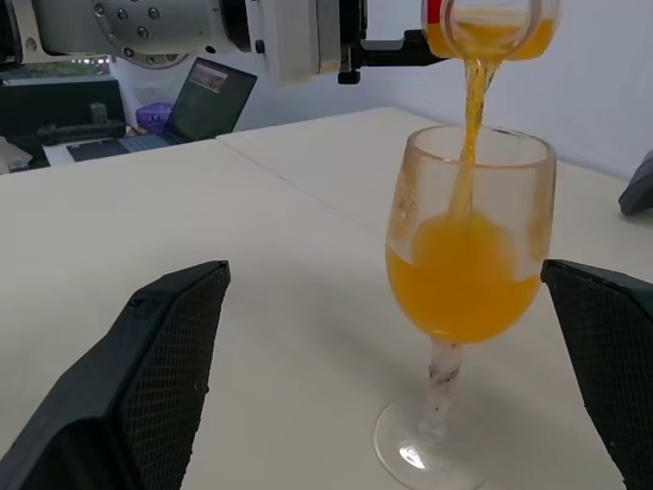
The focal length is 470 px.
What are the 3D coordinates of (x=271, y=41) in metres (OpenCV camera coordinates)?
(-0.022, -0.081, 0.183)

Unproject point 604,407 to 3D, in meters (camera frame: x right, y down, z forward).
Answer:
(0.048, 0.028, 0.079)

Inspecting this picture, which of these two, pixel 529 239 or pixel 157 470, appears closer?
pixel 157 470

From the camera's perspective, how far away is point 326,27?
7.28 inches

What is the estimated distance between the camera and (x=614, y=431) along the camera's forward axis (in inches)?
3.01

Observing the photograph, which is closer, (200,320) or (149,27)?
(200,320)

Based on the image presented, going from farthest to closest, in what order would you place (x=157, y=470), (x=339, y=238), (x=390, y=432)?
(x=339, y=238) → (x=390, y=432) → (x=157, y=470)

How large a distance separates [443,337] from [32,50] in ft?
0.806

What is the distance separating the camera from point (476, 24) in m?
0.171

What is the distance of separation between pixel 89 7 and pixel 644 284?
263 millimetres

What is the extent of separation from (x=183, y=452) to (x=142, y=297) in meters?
0.026

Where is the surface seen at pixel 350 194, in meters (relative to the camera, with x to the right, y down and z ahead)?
(0.029, -0.061, 0.560)

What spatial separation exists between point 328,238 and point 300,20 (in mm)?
300

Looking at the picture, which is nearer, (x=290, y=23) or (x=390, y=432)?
(x=290, y=23)

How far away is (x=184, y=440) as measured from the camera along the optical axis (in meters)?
0.077

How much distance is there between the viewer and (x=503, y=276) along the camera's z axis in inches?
7.03

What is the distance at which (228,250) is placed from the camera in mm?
446

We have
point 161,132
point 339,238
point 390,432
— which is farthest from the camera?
point 161,132

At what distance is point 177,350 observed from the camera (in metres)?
0.074

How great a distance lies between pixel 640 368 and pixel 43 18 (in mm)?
283

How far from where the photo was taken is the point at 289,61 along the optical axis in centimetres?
18.6

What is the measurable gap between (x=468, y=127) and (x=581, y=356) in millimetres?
129

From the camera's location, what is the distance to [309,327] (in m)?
0.352
